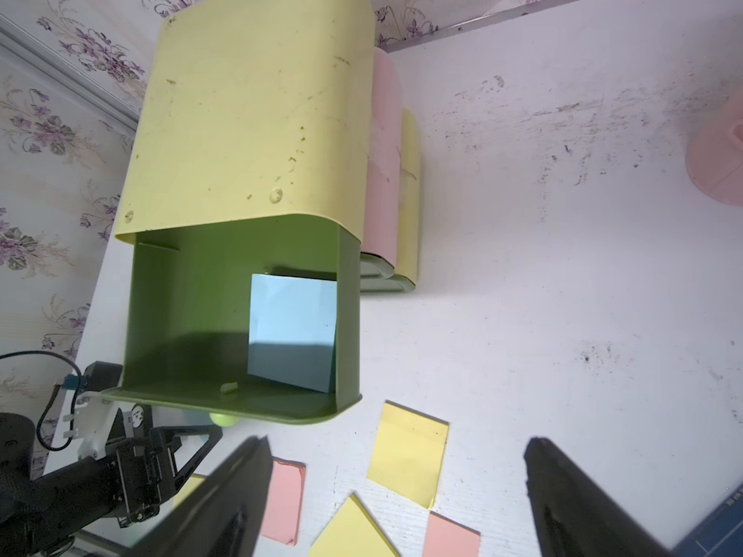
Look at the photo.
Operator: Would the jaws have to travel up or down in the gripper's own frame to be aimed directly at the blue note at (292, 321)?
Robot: down
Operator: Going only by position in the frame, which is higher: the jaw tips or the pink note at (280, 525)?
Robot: the jaw tips
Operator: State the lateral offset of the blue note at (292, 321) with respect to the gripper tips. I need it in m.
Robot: left 0.076 metres
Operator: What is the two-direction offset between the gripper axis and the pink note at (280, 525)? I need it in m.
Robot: left 0.130 metres / down 0.321 metres
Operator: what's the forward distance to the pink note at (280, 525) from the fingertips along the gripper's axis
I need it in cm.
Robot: 14.4 centimetres
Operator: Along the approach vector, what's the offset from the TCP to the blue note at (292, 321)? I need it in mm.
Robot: 139 millimetres
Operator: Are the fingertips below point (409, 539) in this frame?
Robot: no
